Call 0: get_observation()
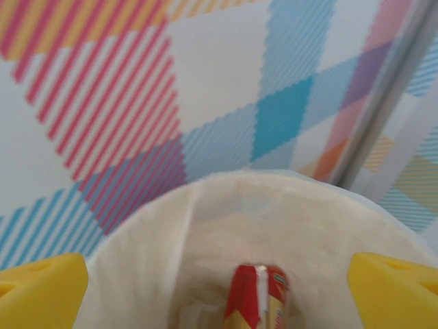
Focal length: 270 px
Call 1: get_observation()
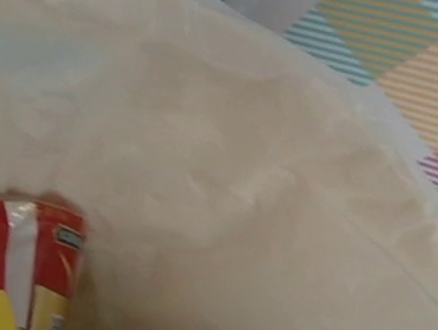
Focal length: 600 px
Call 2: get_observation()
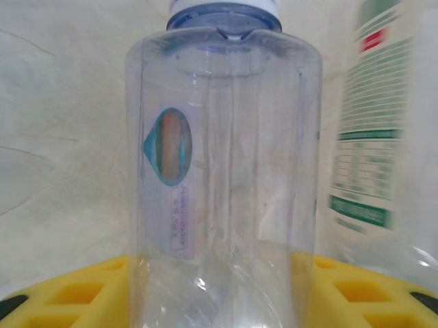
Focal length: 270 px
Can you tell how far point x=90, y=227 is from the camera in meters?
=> About 0.140 metres
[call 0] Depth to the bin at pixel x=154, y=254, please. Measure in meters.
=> About 0.242 metres
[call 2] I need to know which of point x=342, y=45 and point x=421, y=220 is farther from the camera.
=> Point x=342, y=45
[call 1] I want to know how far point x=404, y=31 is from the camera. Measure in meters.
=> About 0.487 metres
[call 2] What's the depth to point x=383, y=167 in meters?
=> About 0.100 metres
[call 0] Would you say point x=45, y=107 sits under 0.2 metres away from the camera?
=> Yes
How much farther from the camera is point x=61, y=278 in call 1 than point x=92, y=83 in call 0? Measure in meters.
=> 0.116 metres
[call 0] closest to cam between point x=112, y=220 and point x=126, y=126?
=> Point x=126, y=126
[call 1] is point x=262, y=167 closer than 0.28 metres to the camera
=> Yes
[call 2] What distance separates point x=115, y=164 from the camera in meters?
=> About 0.143 metres
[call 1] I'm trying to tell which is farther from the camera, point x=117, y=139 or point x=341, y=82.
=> Point x=117, y=139
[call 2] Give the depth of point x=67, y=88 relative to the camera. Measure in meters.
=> About 0.141 metres
